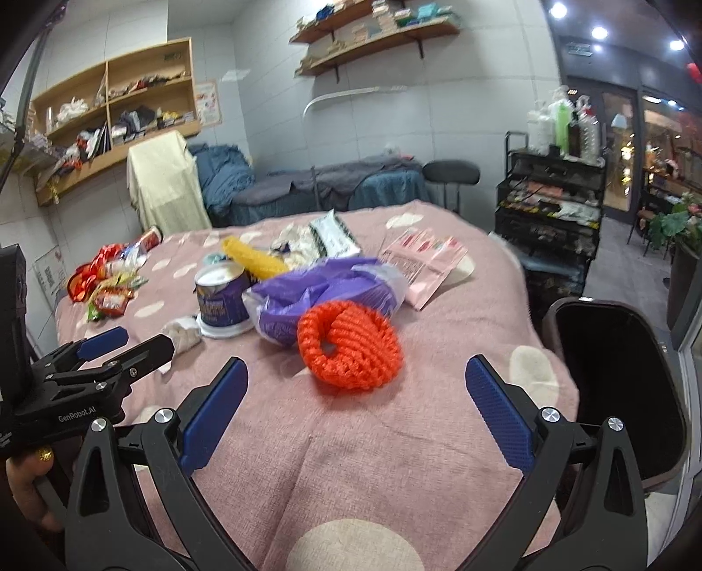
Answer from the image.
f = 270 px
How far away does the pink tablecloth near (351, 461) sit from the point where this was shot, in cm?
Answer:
12.8
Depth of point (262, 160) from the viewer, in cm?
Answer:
264.6
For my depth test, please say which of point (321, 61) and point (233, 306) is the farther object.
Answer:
point (321, 61)
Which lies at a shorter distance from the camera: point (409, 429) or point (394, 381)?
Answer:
point (409, 429)
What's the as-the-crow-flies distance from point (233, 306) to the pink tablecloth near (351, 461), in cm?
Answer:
21.5
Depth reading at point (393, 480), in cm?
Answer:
11.6
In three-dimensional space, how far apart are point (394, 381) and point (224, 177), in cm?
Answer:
222.5
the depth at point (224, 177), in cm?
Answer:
188.3
